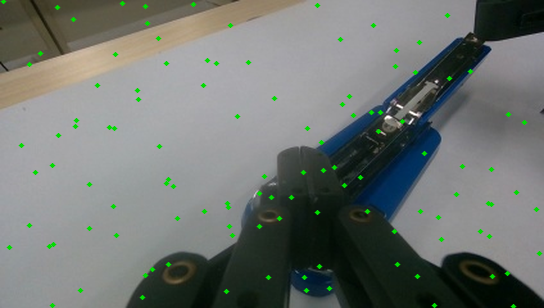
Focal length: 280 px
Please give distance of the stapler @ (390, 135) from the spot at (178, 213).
Around 118 mm.
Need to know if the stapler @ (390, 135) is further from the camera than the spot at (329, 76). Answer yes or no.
No.
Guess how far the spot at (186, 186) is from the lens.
Around 157 mm.
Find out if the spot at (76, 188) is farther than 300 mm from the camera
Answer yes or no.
No.
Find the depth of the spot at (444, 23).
Around 316 mm.
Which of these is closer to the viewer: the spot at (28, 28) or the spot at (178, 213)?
The spot at (178, 213).
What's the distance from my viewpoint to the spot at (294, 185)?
Around 86 mm.
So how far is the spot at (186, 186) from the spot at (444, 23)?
Around 339 mm.
